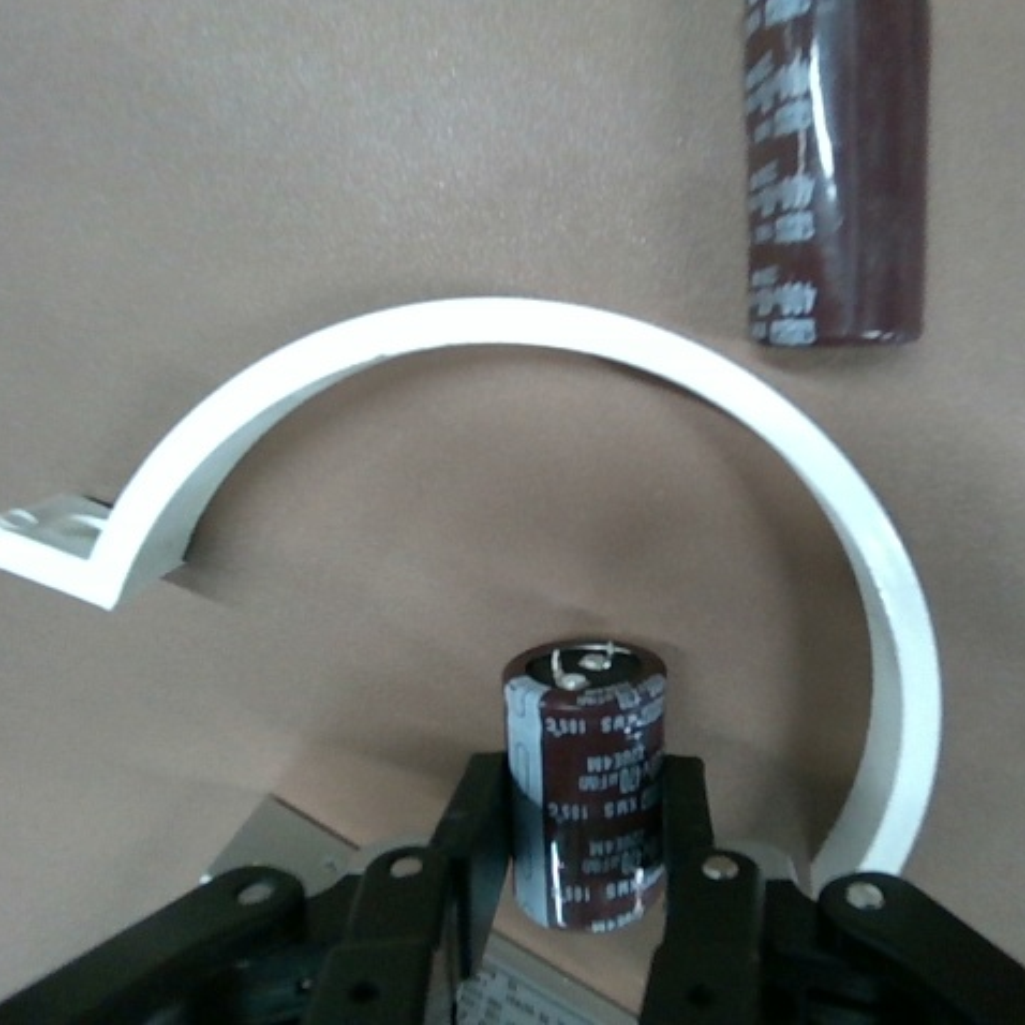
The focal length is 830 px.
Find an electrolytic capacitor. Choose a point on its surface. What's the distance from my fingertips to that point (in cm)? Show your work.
Where the fingertips would meet: pixel (583, 833), depth ~ 16.4 cm
Electrolytic capacitor: pixel (582, 702), depth ~ 14.3 cm
Ahead = object depth - fingertip depth = 14.3 - 16.4 = -2.1 cm
Right of the fingertips ~ 0.1 cm
Down from the fingertips ~ -3.1 cm
Total distance = sqrt(ahead**2 + right**2 + down**2) = sqrt((-2.1)**2 + 0.1**2 + (-3.1)**2) = 3.7 cm
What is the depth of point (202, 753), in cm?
18.1
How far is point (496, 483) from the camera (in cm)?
16.7
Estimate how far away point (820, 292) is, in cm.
13.4
